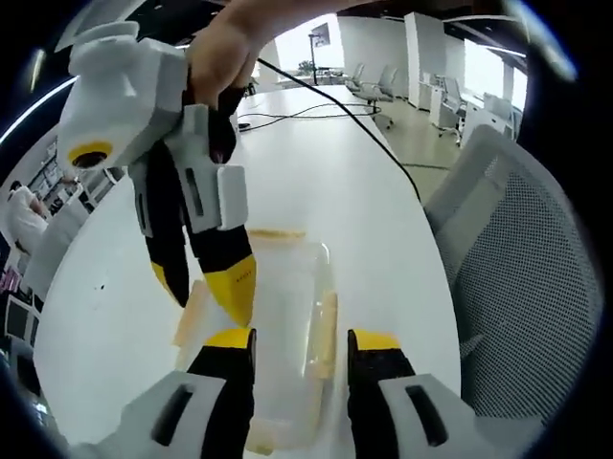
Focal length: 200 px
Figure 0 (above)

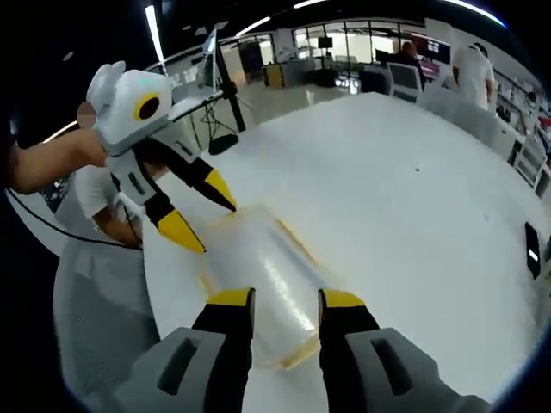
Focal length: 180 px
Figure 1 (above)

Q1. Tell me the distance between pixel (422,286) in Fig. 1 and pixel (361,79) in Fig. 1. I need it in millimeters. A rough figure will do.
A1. The actual distance between pixel (422,286) in Fig. 1 and pixel (361,79) in Fig. 1 is close to 4753 millimetres.

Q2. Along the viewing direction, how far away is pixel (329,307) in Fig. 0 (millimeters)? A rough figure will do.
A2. As far as I can tell, pixel (329,307) in Fig. 0 is 203 millimetres from the camera.

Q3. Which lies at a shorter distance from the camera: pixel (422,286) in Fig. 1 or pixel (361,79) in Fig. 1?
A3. In the comparison between pixel (422,286) in Fig. 1 and pixel (361,79) in Fig. 1, the closer to the camera is pixel (422,286) in Fig. 1.

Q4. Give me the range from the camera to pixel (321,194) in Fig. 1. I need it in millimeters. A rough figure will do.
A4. Pixel (321,194) in Fig. 1 is at a depth of 320 millimetres.

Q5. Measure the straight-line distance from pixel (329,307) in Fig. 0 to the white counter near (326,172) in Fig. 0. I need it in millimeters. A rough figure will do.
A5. Between pixel (329,307) in Fig. 0 and the white counter near (326,172) in Fig. 0, the distance is 262 millimetres.

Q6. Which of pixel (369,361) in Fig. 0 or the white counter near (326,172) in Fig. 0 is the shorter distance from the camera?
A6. Between pixel (369,361) in Fig. 0 and the white counter near (326,172) in Fig. 0, the one more in the foreground is pixel (369,361) in Fig. 0.

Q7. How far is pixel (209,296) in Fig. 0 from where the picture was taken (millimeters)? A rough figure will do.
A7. Measured from the camera, pixel (209,296) in Fig. 0 is 225 millimetres away.

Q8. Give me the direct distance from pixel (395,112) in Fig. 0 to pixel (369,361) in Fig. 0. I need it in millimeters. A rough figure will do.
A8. From pixel (395,112) in Fig. 0 to pixel (369,361) in Fig. 0 it is 4386 millimetres.

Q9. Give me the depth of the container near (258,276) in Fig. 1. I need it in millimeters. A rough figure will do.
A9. In camera coordinates, the container near (258,276) in Fig. 1 has a depth of 236 millimetres.

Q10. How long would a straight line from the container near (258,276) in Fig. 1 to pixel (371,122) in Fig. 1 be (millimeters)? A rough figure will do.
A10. Going straight from the container near (258,276) in Fig. 1 to pixel (371,122) in Fig. 1 covers 562 millimetres.

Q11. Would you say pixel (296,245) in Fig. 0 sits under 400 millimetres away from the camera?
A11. yes

